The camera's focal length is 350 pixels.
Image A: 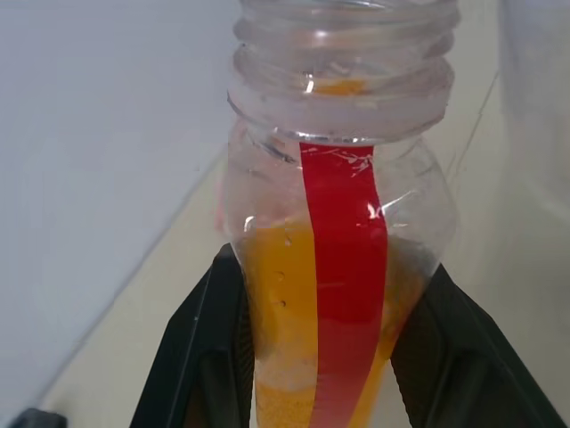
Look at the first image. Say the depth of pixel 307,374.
~7.4 cm.

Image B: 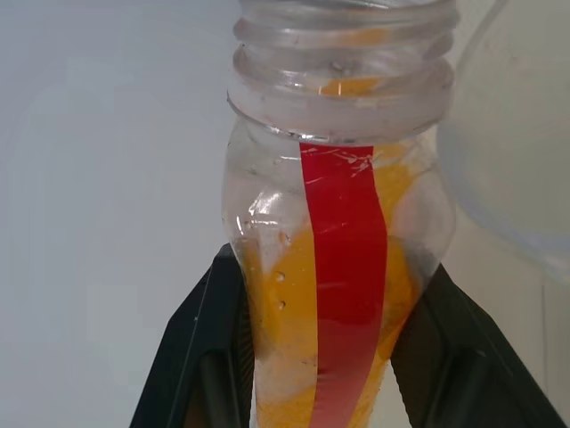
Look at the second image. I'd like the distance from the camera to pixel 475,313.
~6.4 cm.

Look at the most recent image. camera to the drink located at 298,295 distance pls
~6.2 cm.

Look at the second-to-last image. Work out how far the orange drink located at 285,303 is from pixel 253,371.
~2.4 cm.

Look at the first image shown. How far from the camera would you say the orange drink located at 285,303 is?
~6.5 cm.

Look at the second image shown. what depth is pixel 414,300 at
~6.5 cm.

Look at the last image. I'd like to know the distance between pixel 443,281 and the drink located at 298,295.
~3.0 cm.

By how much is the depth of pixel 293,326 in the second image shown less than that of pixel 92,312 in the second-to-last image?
40.1 cm.

